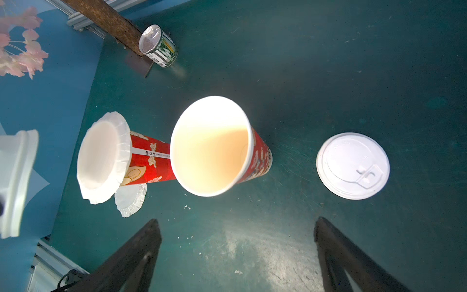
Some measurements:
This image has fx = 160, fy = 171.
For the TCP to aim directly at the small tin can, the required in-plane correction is 190 mm left and 94 mm up.
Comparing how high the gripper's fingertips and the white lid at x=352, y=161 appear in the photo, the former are lower.
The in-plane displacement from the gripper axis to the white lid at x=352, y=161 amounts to 172 mm right and 47 mm down.
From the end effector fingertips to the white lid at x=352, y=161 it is 224 mm.
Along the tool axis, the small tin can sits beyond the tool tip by 389 mm.
